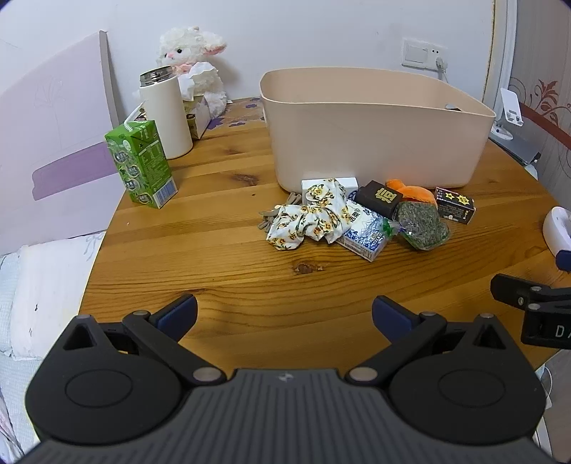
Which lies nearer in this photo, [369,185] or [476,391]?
[476,391]

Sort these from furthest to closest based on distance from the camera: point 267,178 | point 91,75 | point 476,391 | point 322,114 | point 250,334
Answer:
point 91,75, point 267,178, point 322,114, point 250,334, point 476,391

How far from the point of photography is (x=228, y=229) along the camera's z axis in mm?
286

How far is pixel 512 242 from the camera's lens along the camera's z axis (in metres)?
0.244

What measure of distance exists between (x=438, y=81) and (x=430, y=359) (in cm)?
46.6

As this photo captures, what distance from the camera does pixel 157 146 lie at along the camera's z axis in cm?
28.6

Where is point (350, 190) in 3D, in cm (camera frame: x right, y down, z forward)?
(6.9, -4.5, 28.0)

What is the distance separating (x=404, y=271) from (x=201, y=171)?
1.008ft

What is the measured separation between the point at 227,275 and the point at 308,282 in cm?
7.6

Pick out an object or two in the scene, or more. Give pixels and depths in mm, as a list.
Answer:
- round wooden tabletop [200, 250]: 266 mm
- gold character [381, 198]: 260 mm

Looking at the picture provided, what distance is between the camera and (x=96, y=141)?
0.524 metres

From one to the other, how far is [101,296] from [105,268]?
0.039 metres

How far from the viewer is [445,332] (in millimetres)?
82

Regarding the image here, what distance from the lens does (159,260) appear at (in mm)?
259

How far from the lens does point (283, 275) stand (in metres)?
0.239

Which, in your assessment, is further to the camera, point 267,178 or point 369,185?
point 267,178

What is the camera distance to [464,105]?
303 mm

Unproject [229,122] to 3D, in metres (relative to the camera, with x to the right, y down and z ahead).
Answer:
(-0.118, -0.228, 0.514)
